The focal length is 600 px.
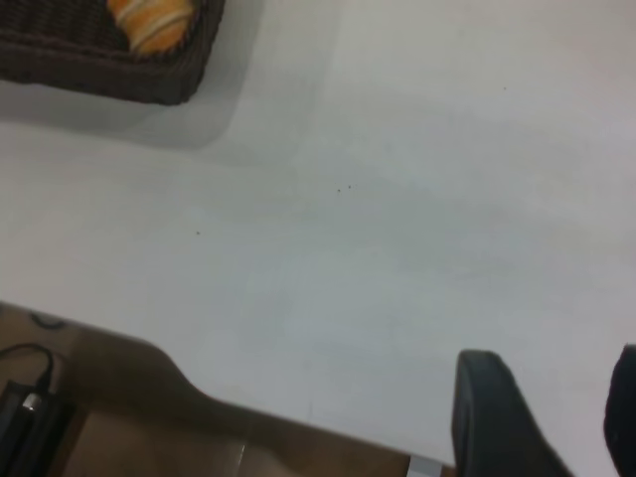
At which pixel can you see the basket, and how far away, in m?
(109, 70), 0.393 m

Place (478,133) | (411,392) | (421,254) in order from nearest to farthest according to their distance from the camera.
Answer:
(411,392) → (421,254) → (478,133)

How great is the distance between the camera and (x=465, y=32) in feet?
1.69

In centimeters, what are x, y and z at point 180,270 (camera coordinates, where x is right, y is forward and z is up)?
(-9.6, 43.8, -2.0)

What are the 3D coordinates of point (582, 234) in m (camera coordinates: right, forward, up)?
(0.199, 0.449, 0.007)

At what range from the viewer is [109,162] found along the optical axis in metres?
0.47

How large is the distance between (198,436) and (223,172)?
2.935 ft

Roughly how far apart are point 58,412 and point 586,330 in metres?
1.10

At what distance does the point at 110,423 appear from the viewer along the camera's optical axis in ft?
4.06

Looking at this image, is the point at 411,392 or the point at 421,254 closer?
the point at 411,392

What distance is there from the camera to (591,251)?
0.44 m

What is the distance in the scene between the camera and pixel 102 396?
4.124ft

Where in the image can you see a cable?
[46,376]

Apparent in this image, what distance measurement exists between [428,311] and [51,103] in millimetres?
338

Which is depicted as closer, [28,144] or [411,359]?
[411,359]

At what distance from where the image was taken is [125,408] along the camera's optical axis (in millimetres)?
1247

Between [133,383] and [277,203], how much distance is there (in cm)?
93.5

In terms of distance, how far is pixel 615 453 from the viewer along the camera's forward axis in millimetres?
125

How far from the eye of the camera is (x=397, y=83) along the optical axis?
0.50 m
